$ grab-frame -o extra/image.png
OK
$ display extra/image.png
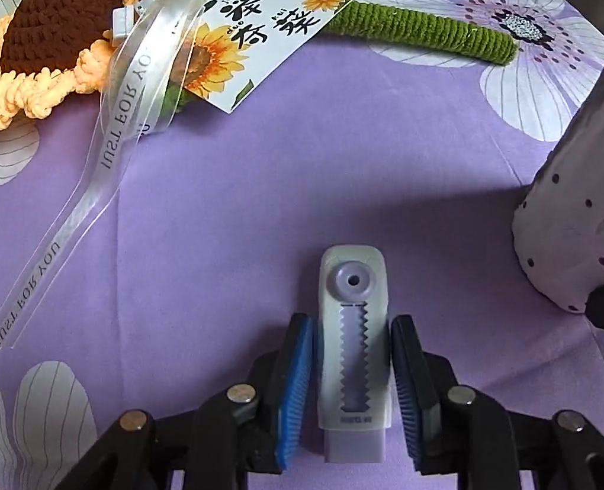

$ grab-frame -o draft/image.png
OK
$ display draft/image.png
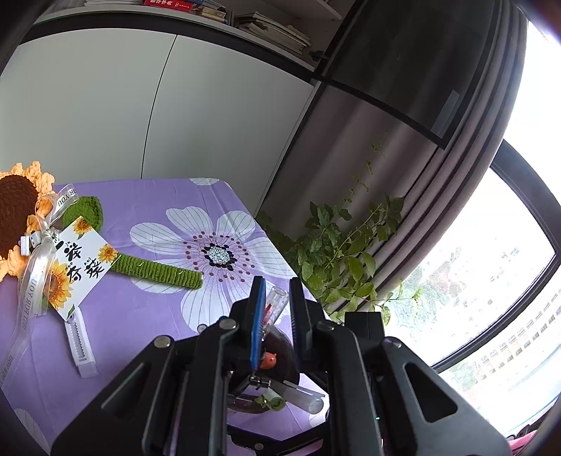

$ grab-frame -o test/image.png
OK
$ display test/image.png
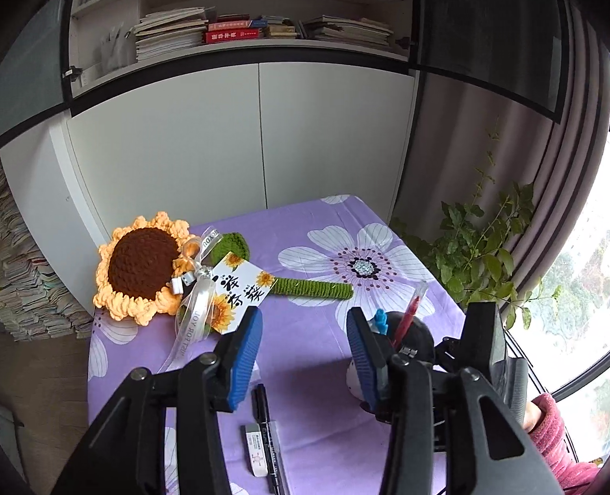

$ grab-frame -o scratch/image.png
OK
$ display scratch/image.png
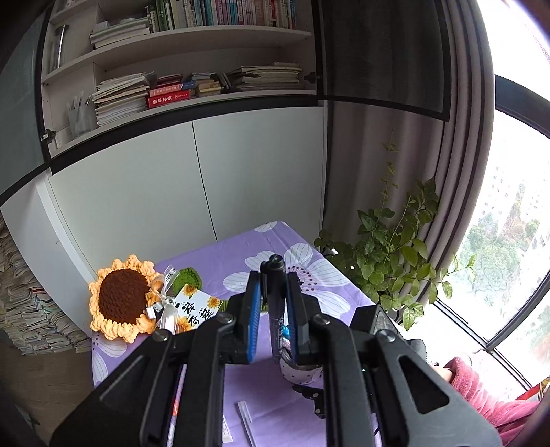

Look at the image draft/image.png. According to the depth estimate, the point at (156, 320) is 193 mm from the camera.
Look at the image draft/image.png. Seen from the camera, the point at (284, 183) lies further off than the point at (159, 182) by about 555 mm.
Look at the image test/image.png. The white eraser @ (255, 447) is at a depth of 182 mm.
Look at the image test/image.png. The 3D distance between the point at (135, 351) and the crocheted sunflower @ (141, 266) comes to 123 mm.
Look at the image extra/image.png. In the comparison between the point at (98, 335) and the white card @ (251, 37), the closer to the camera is the point at (98, 335).
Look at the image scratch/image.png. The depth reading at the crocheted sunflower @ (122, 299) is 301 mm.
